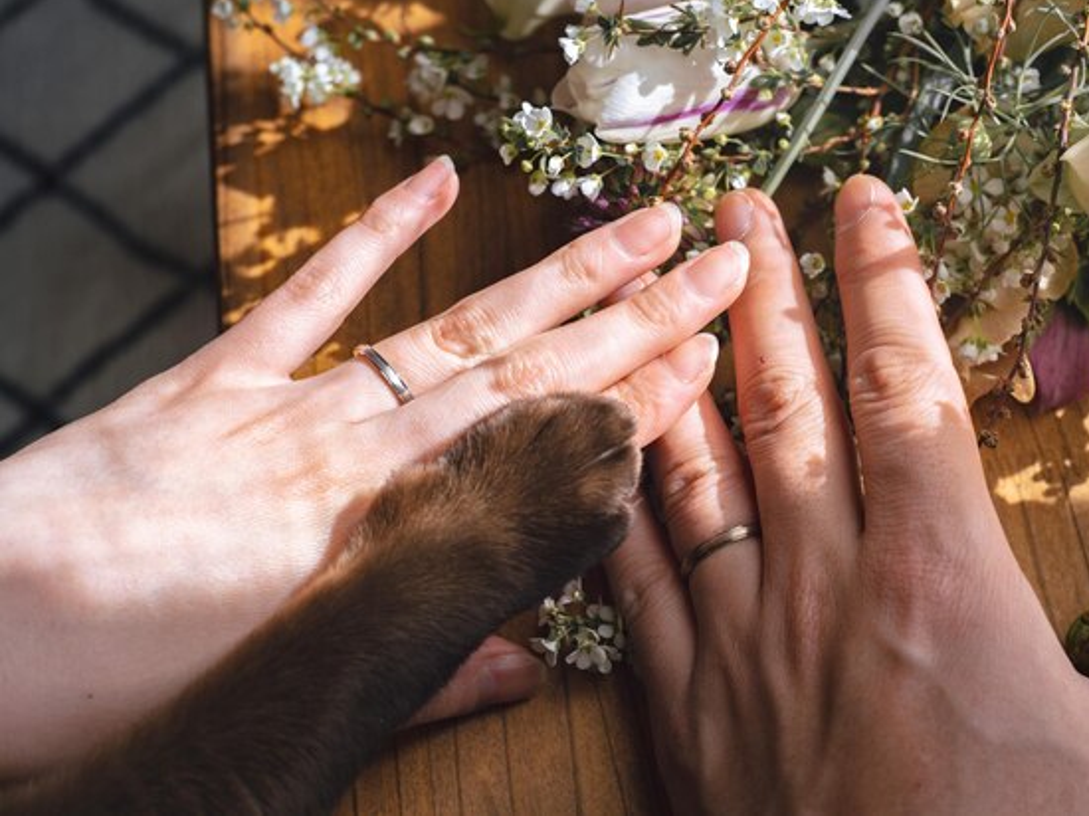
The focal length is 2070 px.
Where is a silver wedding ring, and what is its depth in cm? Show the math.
Pixel: (717, 545)
Endpoints: (680, 567), (755, 525)
Size in pixels = √((755 - 680)² + (567 - 525)²) = 86 px
Physical size ≈ 1.9 cm
Distance from the camera = focal length · physical size / size in pixels = 2070 · 1.9 / 86 = 45.7 cm
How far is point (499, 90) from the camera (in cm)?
52.3
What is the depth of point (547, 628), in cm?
47.4
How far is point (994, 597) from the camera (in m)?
0.439
